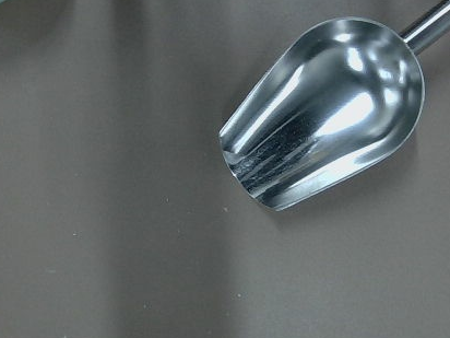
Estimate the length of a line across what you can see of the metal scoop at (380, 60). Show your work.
Actual span ≈ 7.7 cm
Opposite edges: (338, 18), (423, 103)
Span in pixels = sqrt((423 - 338)^2 + (103 - 18)^2) = 120 px
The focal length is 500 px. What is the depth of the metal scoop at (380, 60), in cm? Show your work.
Distance from the camera = focal length * actual span / span in pixels = 500 * 7.7 / 120 = 32.1 cm
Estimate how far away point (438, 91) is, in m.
0.360
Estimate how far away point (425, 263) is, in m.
0.357
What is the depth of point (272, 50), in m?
0.371
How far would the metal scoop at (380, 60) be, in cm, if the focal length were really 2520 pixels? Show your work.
Distance from the camera = focal length * actual span / span in pixels = 2520 * 7.7 / 120 = 161.7 cm
